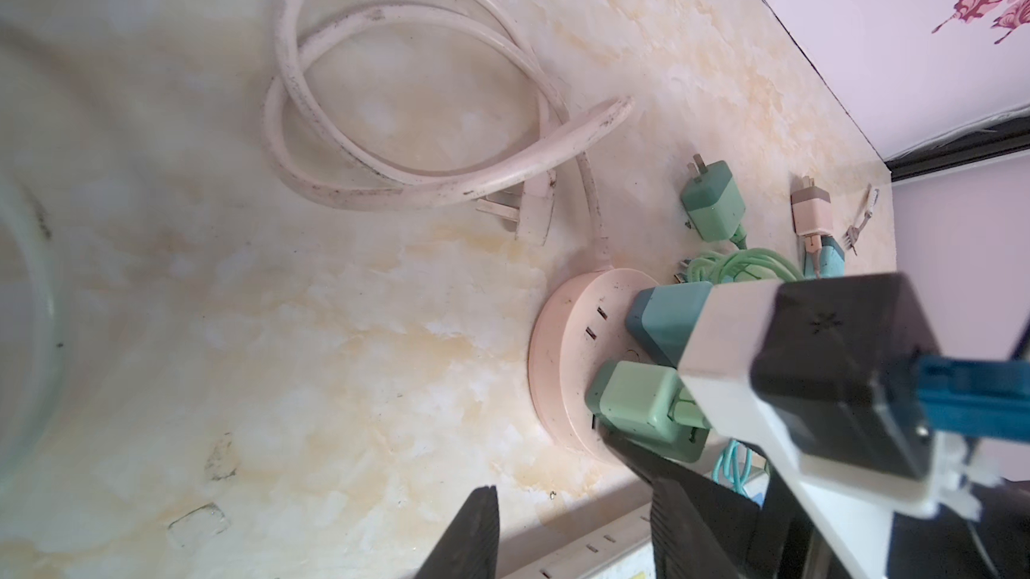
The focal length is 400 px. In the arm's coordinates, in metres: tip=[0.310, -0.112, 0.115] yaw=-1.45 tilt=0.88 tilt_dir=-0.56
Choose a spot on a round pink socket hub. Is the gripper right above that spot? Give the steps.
Round pink socket hub: pixel (561, 337)
Spot straight below the gripper: (421, 440)
Error right in the image: about 0.057 m
Error up in the image: about 0.042 m
Image right, in the arm's axes = (cos(yaw), sin(yaw)) = (cos(-1.45), sin(-1.45)) = (0.121, -0.993)
Image up, in the arm's axes = (-sin(yaw), cos(yaw)) = (0.993, 0.121)
Move = error right * image right + error up * image up = 0.057 * (0.121, -0.993) + 0.042 * (0.993, 0.121) = (0.049, -0.052) m
New position = tip + move = (0.310, -0.112) + (0.049, -0.052) = (0.359, -0.164) m
Distance to move = sqrt(0.049^2 + (-0.052)^2) = 0.071 m
Lined up (within 0.02 m)? 0.071 >= 0.02, so no
